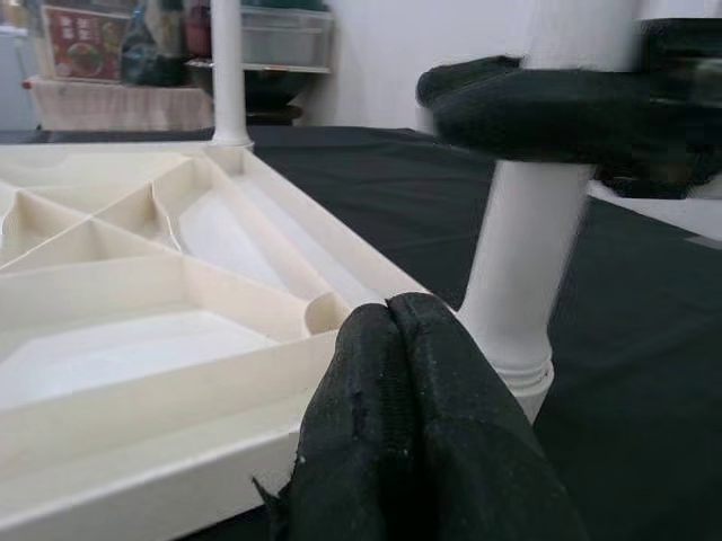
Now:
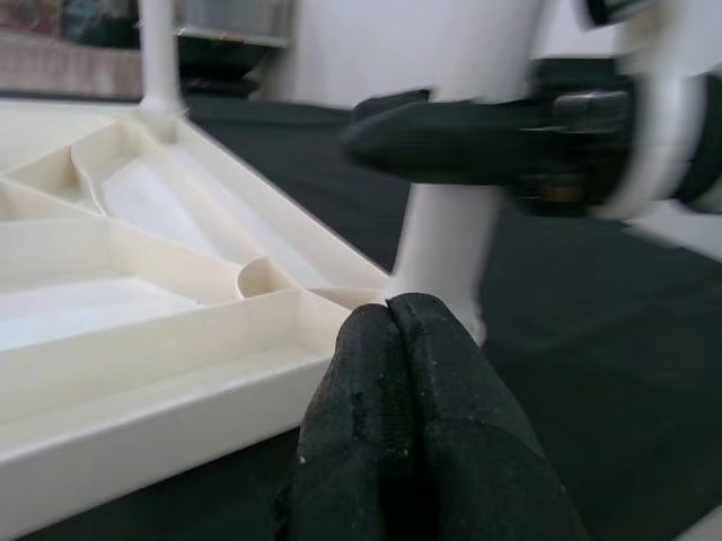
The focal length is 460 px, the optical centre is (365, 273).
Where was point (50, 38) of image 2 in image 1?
[111, 82]
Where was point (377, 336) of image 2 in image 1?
on the gripper
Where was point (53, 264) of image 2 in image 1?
[135, 300]
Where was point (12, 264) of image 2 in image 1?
[100, 301]
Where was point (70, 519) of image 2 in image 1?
out of view
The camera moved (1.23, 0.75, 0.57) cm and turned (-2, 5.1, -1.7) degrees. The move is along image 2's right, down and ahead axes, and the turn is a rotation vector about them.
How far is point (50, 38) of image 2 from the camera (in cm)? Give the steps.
Same point in image 1: (111, 82)
Lens distortion: small
With the camera's turn undone = (111, 82) rotated by (2, -5.1, 1.7) degrees = (57, 43)
Parallax in x = 57 - 50 = 7 px, too small to triangulate
Estimated depth ≈ 108.4 cm
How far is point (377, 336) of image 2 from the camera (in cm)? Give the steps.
Same point in image 1: it moves with the camera, so can't triangulate
Estimated depth ≈ 7.9 cm
